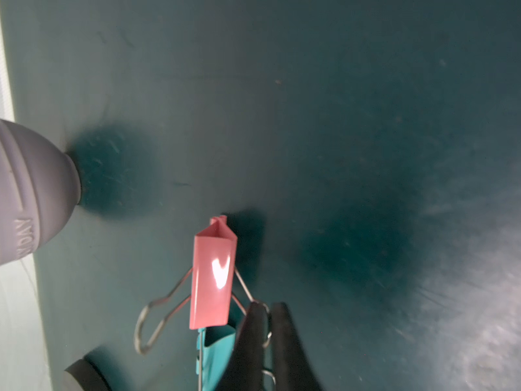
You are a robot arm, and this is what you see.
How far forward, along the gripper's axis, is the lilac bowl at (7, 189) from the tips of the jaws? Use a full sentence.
The along-axis distance from the fingertips to the lilac bowl at (7, 189) works out to 3.1in.

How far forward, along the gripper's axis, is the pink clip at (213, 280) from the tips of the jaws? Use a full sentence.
The along-axis distance from the fingertips to the pink clip at (213, 280) works out to 0.8in.

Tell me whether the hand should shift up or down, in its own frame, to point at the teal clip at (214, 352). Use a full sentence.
For pointing at the teal clip at (214, 352), the required vertical shift in gripper coordinates is down.

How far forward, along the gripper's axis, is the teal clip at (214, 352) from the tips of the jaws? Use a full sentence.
The along-axis distance from the fingertips to the teal clip at (214, 352) works out to 0.6in.

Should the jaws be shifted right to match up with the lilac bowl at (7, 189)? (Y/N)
N

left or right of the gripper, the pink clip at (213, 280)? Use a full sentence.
To bring the tool in line with the pink clip at (213, 280), nudge it left.

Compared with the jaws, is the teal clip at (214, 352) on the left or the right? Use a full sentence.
To grasp the teal clip at (214, 352), the jaws have to slide left.

